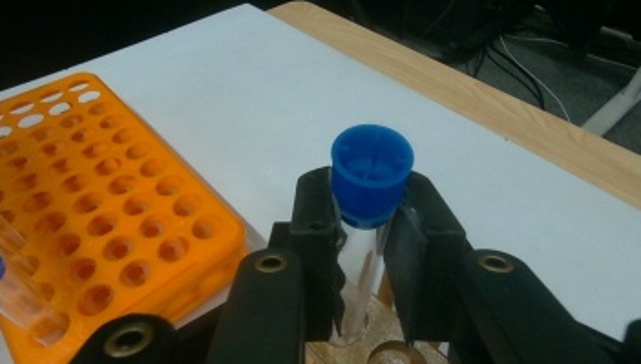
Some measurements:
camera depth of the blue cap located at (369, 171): 2.8 inches.
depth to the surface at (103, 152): 11.1 inches.
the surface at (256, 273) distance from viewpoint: 2.6 inches.
